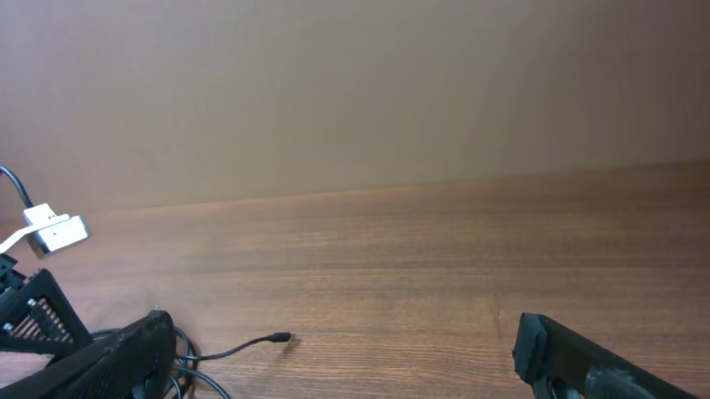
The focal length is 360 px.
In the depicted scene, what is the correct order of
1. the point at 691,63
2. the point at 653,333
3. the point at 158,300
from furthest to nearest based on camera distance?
the point at 691,63
the point at 158,300
the point at 653,333

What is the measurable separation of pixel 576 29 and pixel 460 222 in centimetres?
30.7

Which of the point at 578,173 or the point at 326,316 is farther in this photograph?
the point at 578,173

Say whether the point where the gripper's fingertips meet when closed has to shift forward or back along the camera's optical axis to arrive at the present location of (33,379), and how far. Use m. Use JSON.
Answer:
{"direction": "back", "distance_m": 0.036}

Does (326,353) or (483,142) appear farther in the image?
(483,142)

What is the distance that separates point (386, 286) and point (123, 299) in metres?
0.33

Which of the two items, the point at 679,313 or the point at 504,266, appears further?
the point at 504,266

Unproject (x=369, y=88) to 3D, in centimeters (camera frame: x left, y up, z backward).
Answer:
(-2.9, 17.2, -56.2)

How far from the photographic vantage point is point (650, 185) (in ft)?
1.63

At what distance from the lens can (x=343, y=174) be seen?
63.8 cm

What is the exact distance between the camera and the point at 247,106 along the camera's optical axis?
23.80 inches

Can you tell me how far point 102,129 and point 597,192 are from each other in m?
0.84

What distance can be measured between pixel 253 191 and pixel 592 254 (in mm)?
540

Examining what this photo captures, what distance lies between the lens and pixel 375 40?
529 mm

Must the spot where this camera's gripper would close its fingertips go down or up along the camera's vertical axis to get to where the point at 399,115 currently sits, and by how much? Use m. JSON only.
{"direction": "up", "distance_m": 0.167}

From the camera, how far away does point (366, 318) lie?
35.4 cm

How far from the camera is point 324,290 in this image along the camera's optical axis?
1.321 feet

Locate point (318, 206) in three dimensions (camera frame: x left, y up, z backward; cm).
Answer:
(5.5, -1.4, -60.7)

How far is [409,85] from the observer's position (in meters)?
0.55

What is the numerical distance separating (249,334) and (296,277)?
9.3 centimetres

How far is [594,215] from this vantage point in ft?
1.49

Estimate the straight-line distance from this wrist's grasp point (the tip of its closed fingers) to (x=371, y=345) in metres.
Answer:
0.25

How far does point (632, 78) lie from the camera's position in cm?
50.3

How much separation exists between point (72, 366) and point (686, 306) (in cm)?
42.1

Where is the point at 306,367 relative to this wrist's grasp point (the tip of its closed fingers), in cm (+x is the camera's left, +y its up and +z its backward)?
(3.9, -11.2, -21.7)

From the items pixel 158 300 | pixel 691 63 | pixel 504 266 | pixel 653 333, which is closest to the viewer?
pixel 653 333

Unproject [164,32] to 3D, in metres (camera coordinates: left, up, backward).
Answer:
(0.297, 0.263, -0.567)
